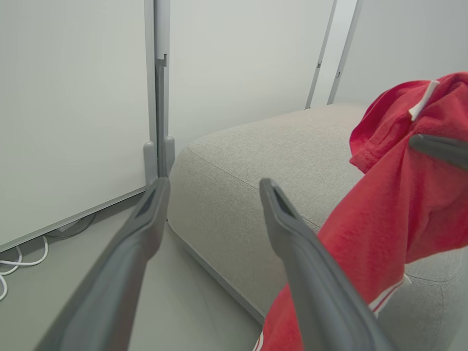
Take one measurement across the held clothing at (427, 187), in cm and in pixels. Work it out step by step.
Physical size ≈ 12.4 cm
Edge pixels: (370, 105), (467, 244)
Apparent size = √((467 − 370)² + (244 − 105)²) = 169 px
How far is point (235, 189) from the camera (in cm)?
41.9
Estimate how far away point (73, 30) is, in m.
0.49
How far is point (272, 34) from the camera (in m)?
0.96
